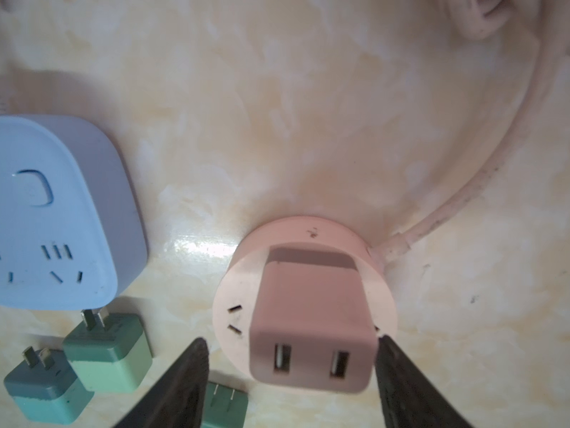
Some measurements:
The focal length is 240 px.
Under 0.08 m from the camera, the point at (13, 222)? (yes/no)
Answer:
no
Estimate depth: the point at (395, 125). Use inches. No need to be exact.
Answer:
5 in.
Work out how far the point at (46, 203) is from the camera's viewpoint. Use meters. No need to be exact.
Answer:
0.11 m from the camera.
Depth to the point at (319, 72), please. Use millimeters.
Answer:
Its depth is about 113 mm.
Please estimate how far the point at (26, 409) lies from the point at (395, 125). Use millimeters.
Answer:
I get 317 mm.
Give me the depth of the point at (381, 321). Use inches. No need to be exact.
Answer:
Looks like 5 in.
